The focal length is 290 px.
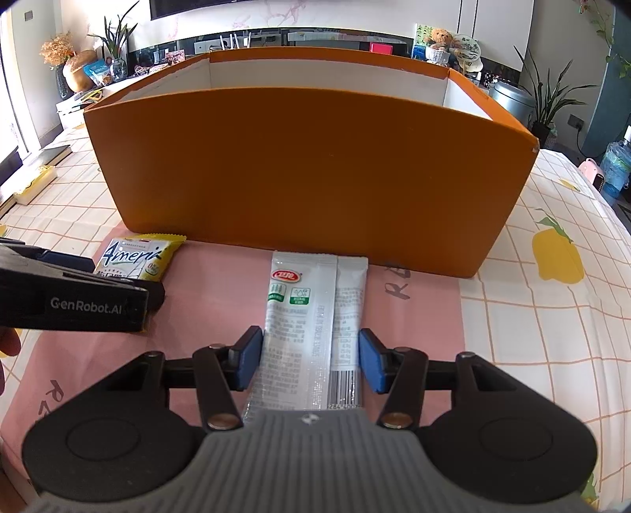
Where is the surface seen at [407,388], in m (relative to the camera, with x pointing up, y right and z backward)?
(-0.032, 0.024, -0.069)

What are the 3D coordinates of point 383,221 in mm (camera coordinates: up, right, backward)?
(26, 40, -166)

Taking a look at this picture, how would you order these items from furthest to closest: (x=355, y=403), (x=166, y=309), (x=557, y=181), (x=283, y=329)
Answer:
(x=557, y=181), (x=166, y=309), (x=283, y=329), (x=355, y=403)

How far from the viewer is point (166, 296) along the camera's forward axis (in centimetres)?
17.4

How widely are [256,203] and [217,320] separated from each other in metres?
0.074

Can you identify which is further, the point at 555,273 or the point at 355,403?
the point at 555,273

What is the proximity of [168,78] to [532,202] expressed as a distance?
0.422m

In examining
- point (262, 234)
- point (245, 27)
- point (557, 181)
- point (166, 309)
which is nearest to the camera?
point (166, 309)

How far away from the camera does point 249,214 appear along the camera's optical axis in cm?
18.0

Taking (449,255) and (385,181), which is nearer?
(385,181)

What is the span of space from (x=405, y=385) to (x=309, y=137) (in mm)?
116

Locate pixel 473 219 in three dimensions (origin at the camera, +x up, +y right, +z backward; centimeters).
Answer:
(2.7, 9.1, -15.0)

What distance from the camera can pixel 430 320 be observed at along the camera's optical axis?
0.167m

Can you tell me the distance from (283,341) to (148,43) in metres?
2.299

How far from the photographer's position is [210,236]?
20.1 centimetres

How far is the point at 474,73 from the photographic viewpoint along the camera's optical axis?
1.271 m

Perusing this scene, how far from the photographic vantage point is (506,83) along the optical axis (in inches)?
47.37

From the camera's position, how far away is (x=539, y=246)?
0.716ft

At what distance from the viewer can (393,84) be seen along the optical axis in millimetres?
265

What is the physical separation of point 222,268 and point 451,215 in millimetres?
149

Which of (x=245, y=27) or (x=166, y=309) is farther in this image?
(x=245, y=27)

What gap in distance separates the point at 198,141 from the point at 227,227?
0.065 meters

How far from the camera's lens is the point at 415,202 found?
151mm
